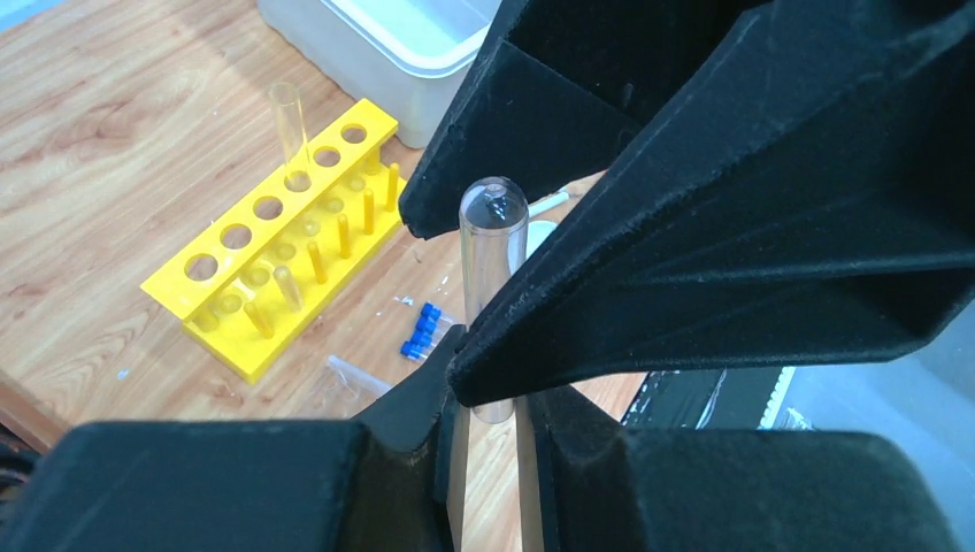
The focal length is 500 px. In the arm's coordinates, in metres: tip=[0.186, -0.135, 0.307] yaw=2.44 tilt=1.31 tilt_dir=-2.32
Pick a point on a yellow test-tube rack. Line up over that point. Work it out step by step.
Yellow test-tube rack: pixel (276, 230)
Spot straight below the gripper: (493, 342)
Gap right in the picture ≈ -0.130 m
Gap up in the picture ≈ 0.139 m
Picture right, in the arm's axes = (cos(yaw), sin(yaw)) = (cos(2.44), sin(2.44)) = (-0.764, 0.645)
Picture up, in the arm's axes = (-sin(yaw), cos(yaw)) = (-0.645, -0.764)
Move = gap right * picture right + gap up * picture up = -0.130 * (-0.764, 0.645) + 0.139 * (-0.645, -0.764) = (0.010, -0.190) m
Goal = tip + move = (0.186, -0.135) + (0.010, -0.190) = (0.196, -0.325) m
Length of the move = sqrt(0.010^2 + (-0.190)^2) = 0.190 m
Lined up already (within 0.02 m)? 0.190 >= 0.02, so no
